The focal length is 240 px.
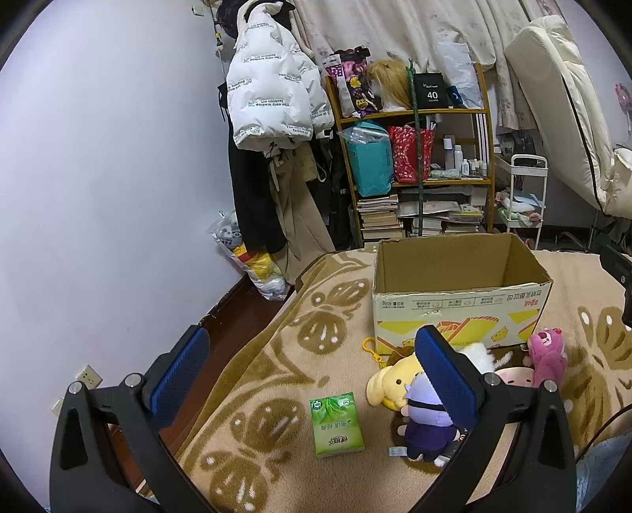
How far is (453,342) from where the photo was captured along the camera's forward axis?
0.27m

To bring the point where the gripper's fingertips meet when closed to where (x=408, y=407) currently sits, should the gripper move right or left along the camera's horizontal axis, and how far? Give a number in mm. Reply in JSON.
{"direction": "right", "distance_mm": 100}

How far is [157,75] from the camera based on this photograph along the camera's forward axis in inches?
27.38

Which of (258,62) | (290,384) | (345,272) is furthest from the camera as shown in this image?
(258,62)

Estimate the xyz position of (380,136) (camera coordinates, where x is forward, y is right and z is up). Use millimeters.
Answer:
(898, 284, 501)

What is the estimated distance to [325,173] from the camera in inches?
45.60

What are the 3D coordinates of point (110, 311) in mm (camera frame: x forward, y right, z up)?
(662, -759, -203)

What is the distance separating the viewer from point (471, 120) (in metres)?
0.91

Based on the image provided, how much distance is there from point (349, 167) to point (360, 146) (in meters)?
0.14

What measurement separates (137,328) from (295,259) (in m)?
0.81

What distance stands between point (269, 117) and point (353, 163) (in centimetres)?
47.4

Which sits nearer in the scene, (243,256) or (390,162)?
(390,162)

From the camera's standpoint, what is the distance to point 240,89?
63.9 cm

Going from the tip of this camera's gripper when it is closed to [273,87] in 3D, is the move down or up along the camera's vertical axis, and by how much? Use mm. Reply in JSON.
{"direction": "up", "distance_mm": 591}

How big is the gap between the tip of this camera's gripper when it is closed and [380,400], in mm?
188

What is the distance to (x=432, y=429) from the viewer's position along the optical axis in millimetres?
174

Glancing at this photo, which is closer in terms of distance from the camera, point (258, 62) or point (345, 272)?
point (345, 272)

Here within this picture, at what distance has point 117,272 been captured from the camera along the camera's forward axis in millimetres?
700

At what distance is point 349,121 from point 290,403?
3.409 feet

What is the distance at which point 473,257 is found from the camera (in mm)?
345

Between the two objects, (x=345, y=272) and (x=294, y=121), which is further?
(x=294, y=121)

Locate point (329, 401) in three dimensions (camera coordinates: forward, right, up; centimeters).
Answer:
(25.3, 2.0, -17.1)

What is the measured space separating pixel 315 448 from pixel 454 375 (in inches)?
8.82

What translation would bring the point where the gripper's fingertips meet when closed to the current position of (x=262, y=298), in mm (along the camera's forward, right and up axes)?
(1169, -271, -193)

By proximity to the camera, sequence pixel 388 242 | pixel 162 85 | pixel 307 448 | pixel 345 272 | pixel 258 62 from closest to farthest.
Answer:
pixel 307 448
pixel 388 242
pixel 345 272
pixel 258 62
pixel 162 85

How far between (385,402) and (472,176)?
3.555 feet

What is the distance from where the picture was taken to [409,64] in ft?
2.51
